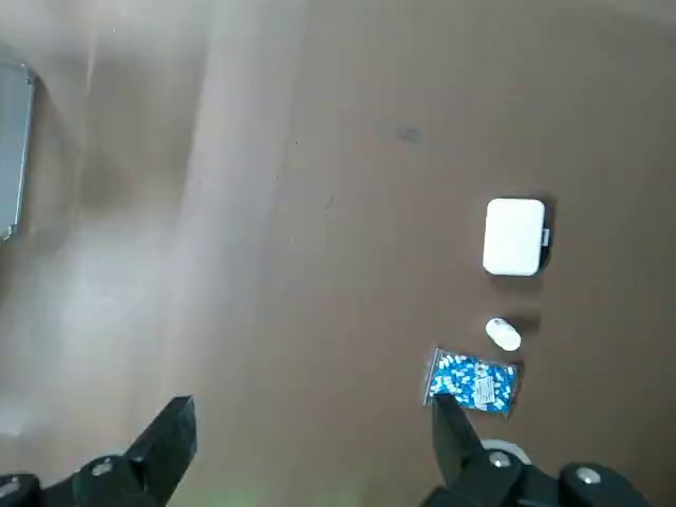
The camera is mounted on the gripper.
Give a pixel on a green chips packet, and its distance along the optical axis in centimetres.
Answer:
can't see any green chips packet
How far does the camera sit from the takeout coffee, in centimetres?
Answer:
not in view
In this picture, how far from the camera is the surface at <254, 370>, in centimetres?
Answer:
approx. 64 centimetres
Find a blue-and-white packet. Give the pixel, then the depth in centimetres.
Answer:
<481, 383>, 63 centimetres
